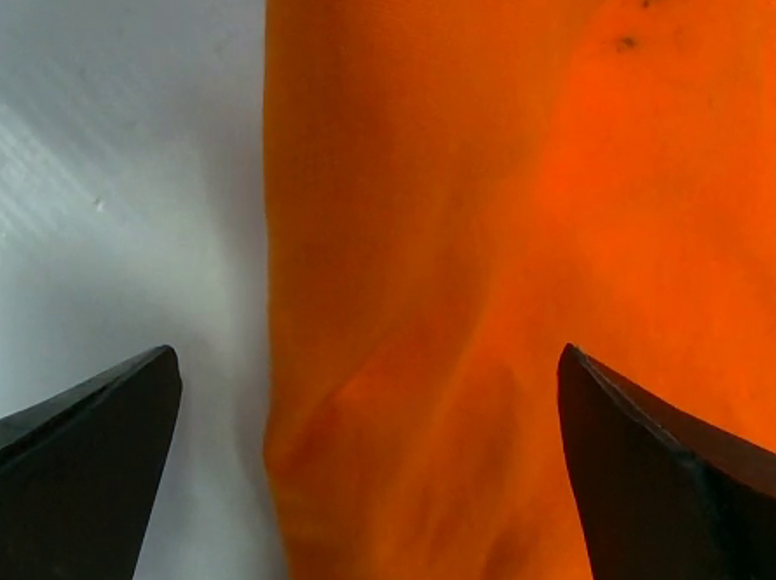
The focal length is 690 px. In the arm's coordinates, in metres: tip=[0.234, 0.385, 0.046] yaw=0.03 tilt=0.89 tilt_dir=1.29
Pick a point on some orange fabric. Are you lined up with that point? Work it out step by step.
Orange fabric: pixel (616, 145)
Going straight down, the gripper lands at: (364, 367)
Error right in the image ≈ 0.079 m
Error up in the image ≈ 0.055 m
Image right, in the arm's axes = (cos(yaw), sin(yaw)) = (cos(0.03), sin(0.03)) = (1.000, 0.030)
Image up, in the arm's axes = (-sin(yaw), cos(yaw)) = (-0.030, 1.000)
Move = error right * image right + error up * image up = 0.079 * (1.000, 0.030) + 0.055 * (-0.030, 1.000) = (0.077, 0.057) m
New position = tip + move = (0.234, 0.385) + (0.077, 0.057) = (0.311, 0.442) m
Length of the move = sqrt(0.077^2 + 0.057^2) = 0.096 m
Lined up (within 0.02 m)? 0.096 >= 0.02, so no
